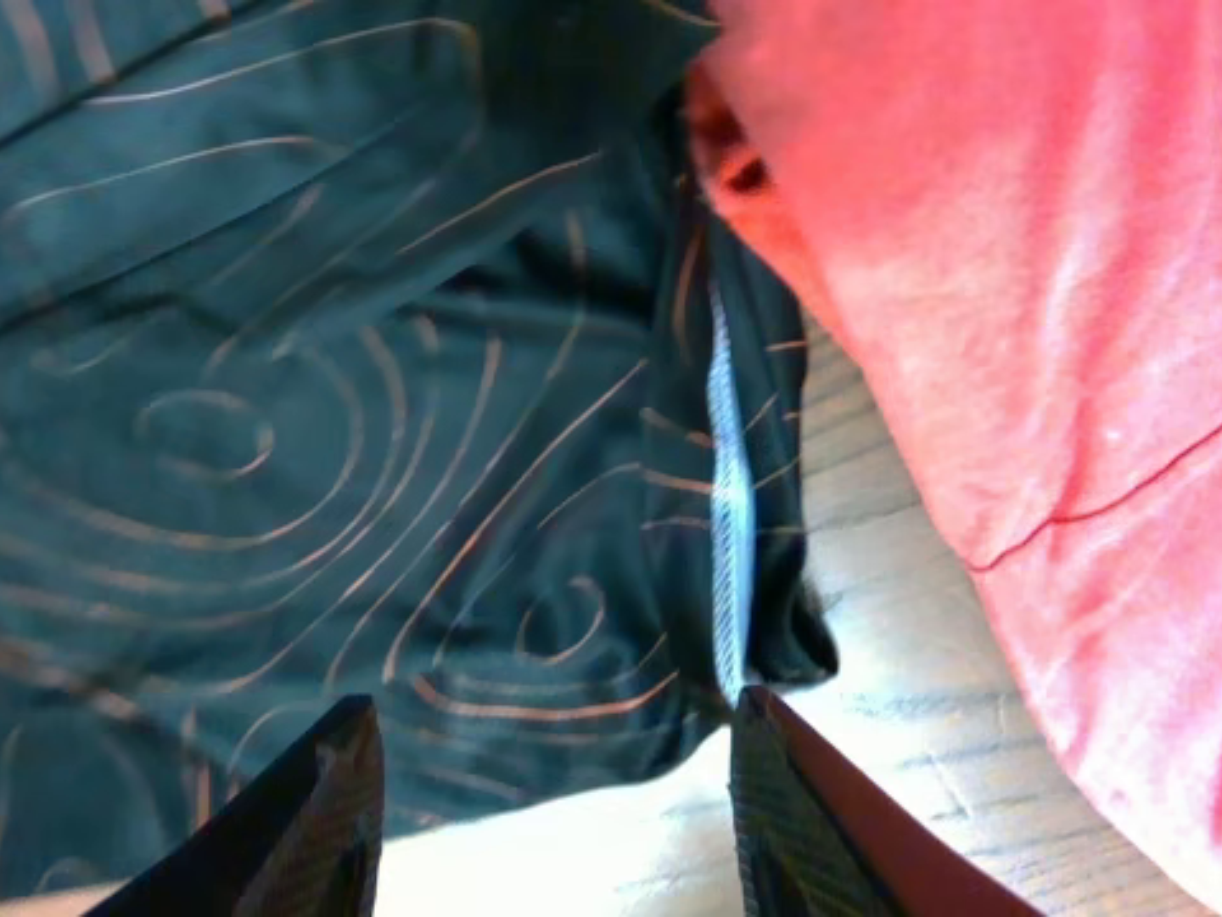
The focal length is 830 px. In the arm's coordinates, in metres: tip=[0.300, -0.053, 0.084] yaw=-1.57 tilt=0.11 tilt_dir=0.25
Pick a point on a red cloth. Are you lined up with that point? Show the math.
Red cloth: at (1047, 187)
Where the gripper would land: (564, 472)
Offset right in the image ≈ 0.089 m
Offset up in the image ≈ 0.063 m
Image right, in the arm's axes = (cos(yaw), sin(yaw)) = (cos(-1.57), sin(-1.57)) = (0.001, -1.000)
Image up, in the arm's axes = (-sin(yaw), cos(yaw)) = (1.000, 0.001)
Move = offset right × image right + offset up × image up = 0.089 × (0.001, -1.000) + 0.063 × (1.000, 0.001) = (0.063, -0.089) m
Target = tip + move = (0.300, -0.053) + (0.063, -0.089) = (0.363, -0.142) m
Length of the move = √(0.063² + (-0.089)²) = 0.109 m
Lined up (within 0.02 m)? 0.109 ≥ 0.02, so no
